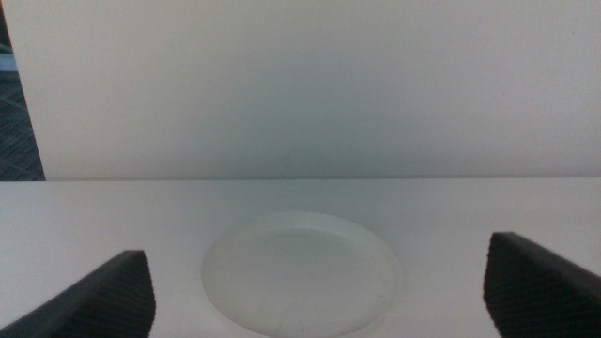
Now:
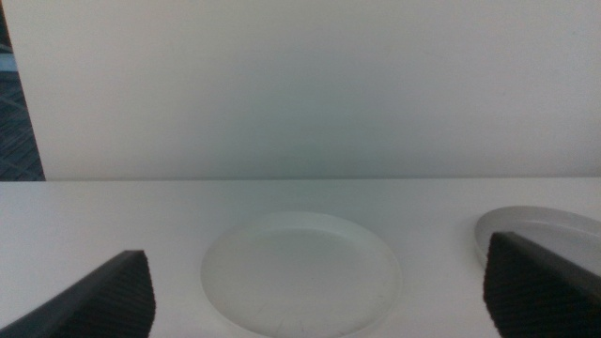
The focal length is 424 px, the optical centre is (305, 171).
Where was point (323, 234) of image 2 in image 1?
[323, 234]
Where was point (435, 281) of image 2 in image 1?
[435, 281]
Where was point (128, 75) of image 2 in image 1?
[128, 75]
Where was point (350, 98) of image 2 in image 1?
[350, 98]
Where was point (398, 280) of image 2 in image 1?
[399, 280]
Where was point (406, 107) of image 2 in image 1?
[406, 107]
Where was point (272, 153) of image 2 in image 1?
[272, 153]
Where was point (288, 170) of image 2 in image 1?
[288, 170]
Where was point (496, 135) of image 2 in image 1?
[496, 135]
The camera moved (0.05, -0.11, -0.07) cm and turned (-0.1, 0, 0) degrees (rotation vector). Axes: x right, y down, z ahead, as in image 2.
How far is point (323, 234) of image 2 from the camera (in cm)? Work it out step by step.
Match in image 1: (323, 234)
Lens distortion: small
Without the rotation = (323, 234) rotated by (0.1, 0, 0) degrees = (323, 233)
Disparity in y = 233 - 234 = -1 px, too small to triangulate
Estimated depth ~ 46.9 cm
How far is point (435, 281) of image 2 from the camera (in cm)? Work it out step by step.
Match in image 1: (435, 281)
Lens distortion: small
Without the rotation = (435, 281) rotated by (0.1, 0, 0) degrees = (435, 280)
Disparity in y = 280 - 281 = -1 px, too small to triangulate
Estimated depth ~ 40.8 cm
